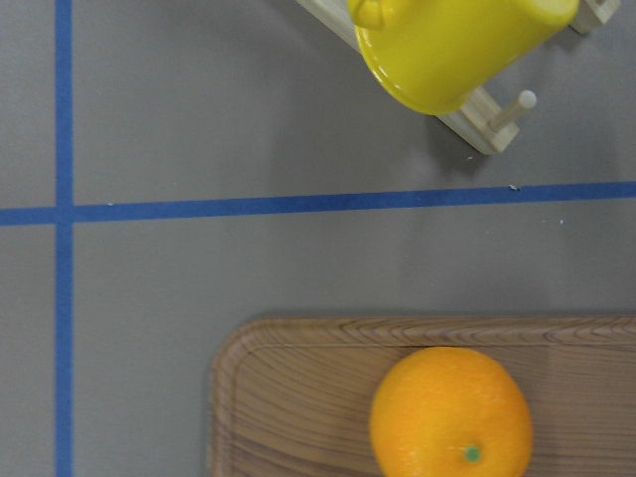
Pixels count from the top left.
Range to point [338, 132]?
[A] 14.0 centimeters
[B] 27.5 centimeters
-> B
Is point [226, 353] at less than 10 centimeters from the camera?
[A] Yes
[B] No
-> B
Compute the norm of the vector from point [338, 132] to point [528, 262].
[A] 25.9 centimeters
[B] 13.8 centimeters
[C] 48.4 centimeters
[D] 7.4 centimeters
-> B
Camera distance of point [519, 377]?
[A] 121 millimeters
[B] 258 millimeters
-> B
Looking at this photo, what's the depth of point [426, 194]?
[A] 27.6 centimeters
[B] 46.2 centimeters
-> A
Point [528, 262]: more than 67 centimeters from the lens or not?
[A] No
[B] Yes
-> A
